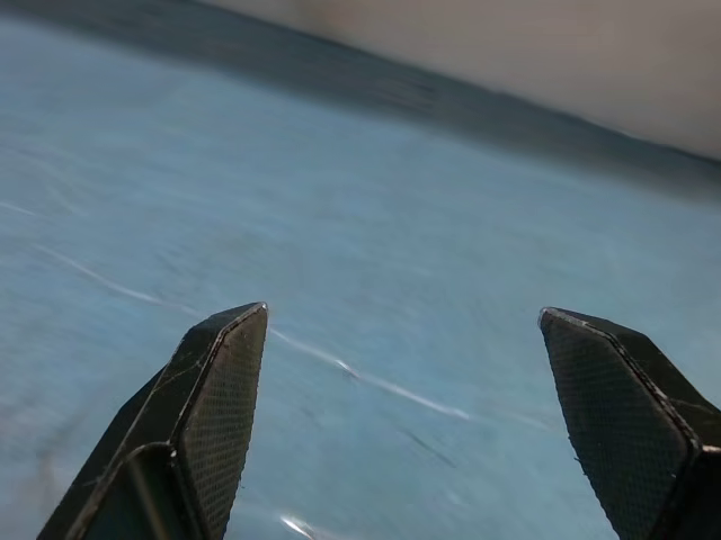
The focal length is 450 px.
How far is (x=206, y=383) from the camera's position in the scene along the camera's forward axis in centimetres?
7.0

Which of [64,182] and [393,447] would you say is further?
[64,182]

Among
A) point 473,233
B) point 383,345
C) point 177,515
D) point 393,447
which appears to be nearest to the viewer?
point 177,515

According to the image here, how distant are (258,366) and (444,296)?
14.9 cm

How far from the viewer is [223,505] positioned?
0.241ft

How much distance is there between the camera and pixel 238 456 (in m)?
0.083

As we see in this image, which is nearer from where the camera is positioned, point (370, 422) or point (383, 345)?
point (370, 422)

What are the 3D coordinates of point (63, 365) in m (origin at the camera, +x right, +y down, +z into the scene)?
(-0.108, 0.033, 0.160)

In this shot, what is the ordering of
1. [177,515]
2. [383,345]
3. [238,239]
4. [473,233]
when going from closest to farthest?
1. [177,515]
2. [383,345]
3. [238,239]
4. [473,233]

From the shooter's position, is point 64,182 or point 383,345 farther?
point 64,182

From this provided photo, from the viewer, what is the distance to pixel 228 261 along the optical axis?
21.8cm

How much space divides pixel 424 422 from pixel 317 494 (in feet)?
0.166

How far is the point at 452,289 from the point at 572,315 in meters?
0.143

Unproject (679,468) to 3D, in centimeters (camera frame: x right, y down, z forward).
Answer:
(4.4, 2.7, 6.1)

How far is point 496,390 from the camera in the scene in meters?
0.194

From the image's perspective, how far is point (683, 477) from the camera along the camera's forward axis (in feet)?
0.198

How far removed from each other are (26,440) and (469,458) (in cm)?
15.0

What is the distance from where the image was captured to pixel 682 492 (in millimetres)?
61

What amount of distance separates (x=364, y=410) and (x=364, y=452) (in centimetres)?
1.7

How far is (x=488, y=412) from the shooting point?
0.605 feet

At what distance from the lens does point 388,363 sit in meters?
0.192

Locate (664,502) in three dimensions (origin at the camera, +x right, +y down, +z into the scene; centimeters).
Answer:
(4.3, 3.3, 6.3)

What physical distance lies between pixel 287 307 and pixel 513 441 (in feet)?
0.360
